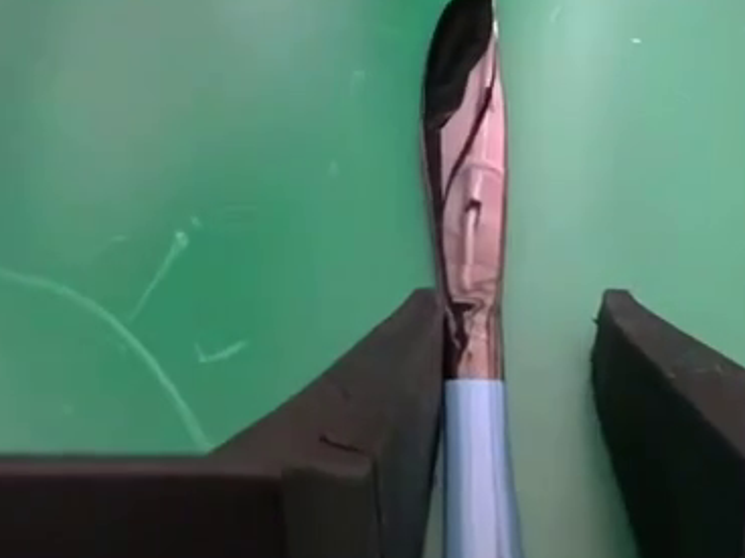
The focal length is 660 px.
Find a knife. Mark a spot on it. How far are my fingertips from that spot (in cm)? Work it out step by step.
Where the fingertips would meet: pixel (517, 323), depth: about 10.9 cm
Knife: pixel (466, 148), depth: about 11.4 cm
Forward = object depth - fingertip depth = 11.4 - 10.9 = 0.5 cm
Right of the fingertips: about -0.8 cm
Down from the fingertips: about -3.0 cm
Straight-line distance = sqrt(forward^2 + right^2 + down^2) = sqrt(0.5^2 + (-0.8)^2 + (-3.0)^2) = 3.1 cm
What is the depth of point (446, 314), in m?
0.101
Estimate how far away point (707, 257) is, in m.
0.113
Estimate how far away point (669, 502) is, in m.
0.076
